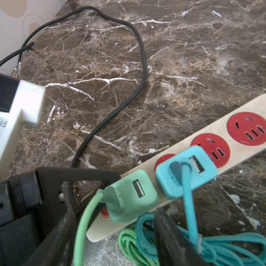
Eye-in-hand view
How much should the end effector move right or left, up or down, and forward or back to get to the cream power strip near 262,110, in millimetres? Head 152 millimetres to the right, 37 millimetres up and 86 millimetres forward.
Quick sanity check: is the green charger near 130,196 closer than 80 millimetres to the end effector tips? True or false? true
